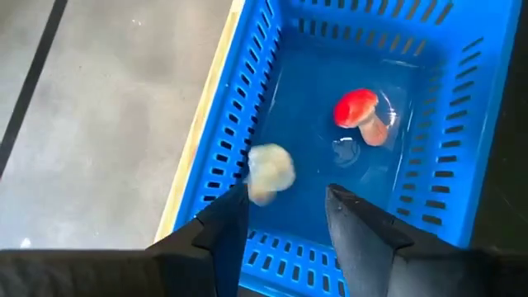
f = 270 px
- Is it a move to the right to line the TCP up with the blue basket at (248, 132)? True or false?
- False.
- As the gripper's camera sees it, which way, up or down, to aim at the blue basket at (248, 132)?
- Go up to aim at the blue basket at (248, 132).
